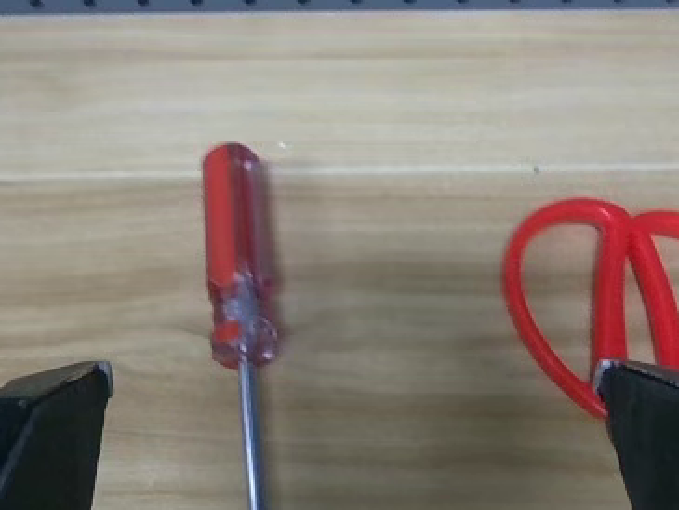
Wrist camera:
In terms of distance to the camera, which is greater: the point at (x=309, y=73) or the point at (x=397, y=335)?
point at (x=309, y=73)
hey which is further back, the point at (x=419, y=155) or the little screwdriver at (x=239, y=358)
point at (x=419, y=155)
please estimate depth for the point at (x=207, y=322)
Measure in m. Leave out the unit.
0.243
